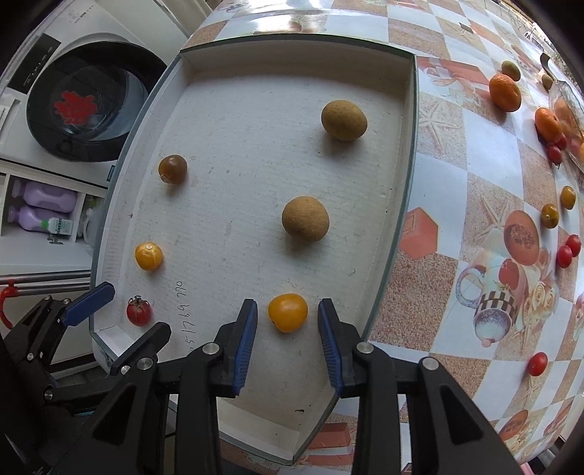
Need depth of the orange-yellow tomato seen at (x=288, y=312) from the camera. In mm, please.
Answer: Somewhere near 116 millimetres.
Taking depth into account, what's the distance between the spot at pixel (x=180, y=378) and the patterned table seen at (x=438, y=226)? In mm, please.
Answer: approx 154 millimetres
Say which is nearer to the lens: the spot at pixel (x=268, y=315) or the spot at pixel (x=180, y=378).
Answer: The closer one is the spot at pixel (x=180, y=378).
